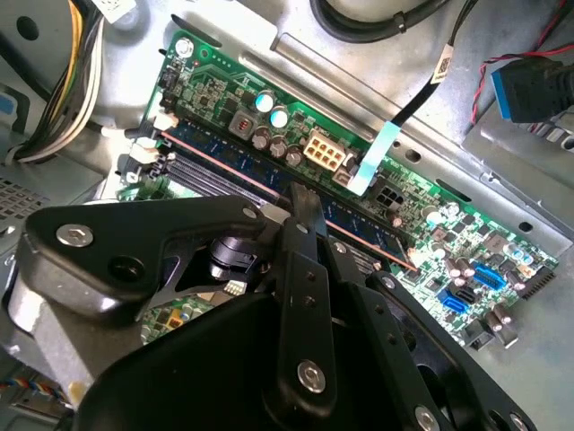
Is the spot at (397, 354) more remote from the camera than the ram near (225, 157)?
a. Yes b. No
b.

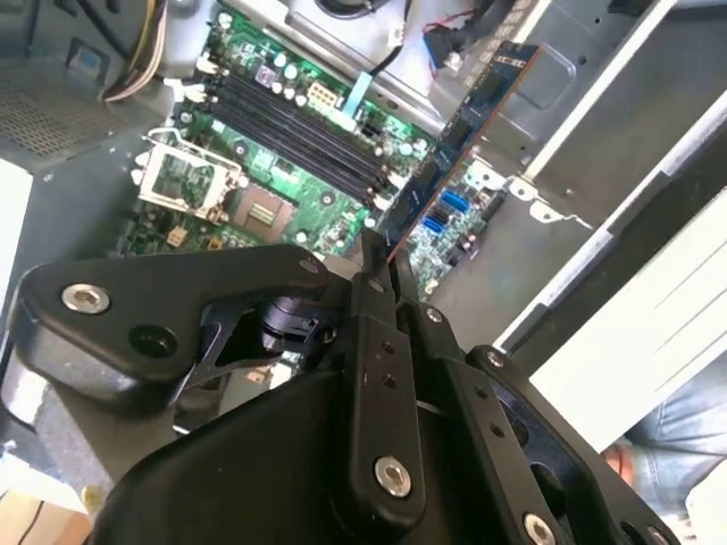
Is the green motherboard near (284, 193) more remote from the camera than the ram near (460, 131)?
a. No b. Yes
b.

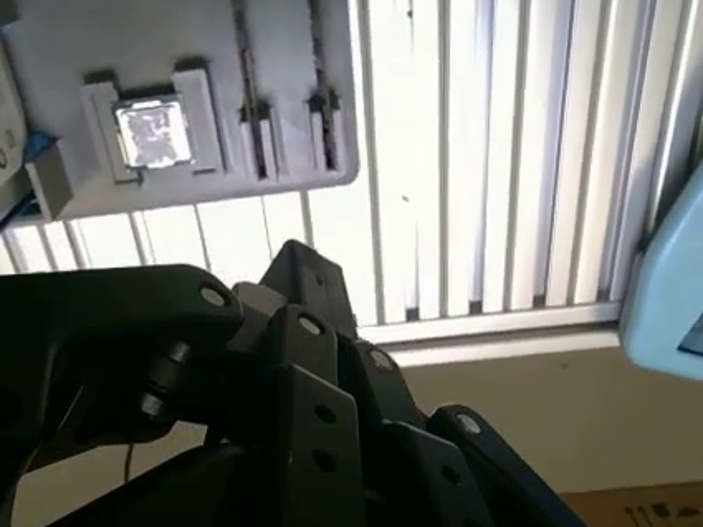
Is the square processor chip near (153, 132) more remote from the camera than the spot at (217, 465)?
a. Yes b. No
a.

